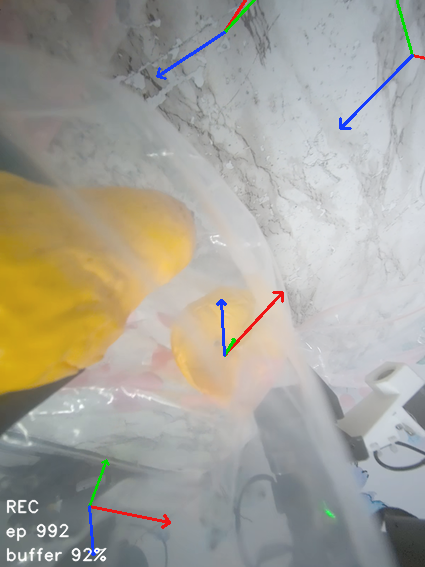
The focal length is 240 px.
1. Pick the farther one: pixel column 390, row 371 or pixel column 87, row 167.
pixel column 390, row 371
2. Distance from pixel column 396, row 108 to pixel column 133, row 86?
235 millimetres
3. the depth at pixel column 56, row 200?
74 millimetres
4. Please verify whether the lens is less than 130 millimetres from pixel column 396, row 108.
no
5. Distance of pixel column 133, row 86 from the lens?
146 millimetres
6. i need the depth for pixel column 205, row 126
174 millimetres
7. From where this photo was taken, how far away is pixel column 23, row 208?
60 millimetres
